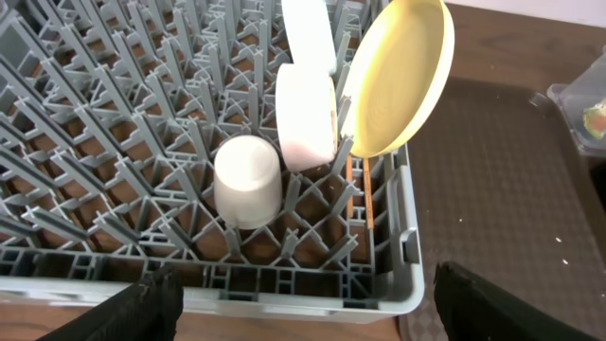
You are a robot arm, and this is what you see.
measured fingertip distance to the rack seen at x=115, y=142	35 centimeters.
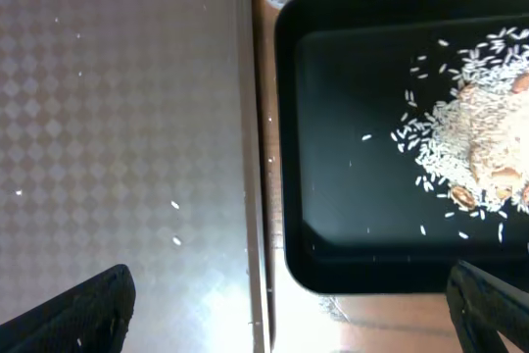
measured fingertip distance to the black tray seen at x=346, y=147	15 centimeters.
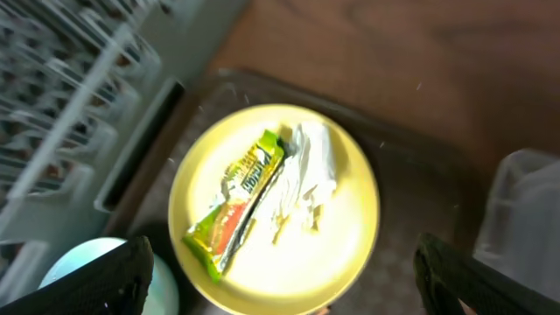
measured fingertip distance to the green-and-orange snack wrapper seen at x=236, y=197	16 centimeters.
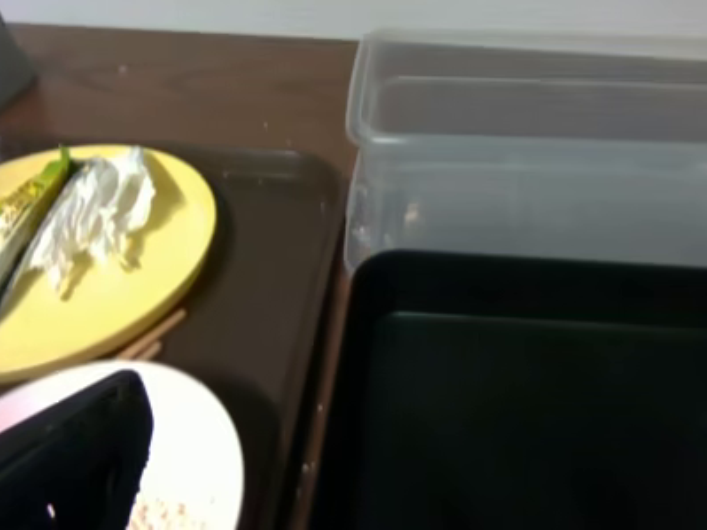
measured fingertip distance to the plate seen at x=179, y=229	31 centimeters.
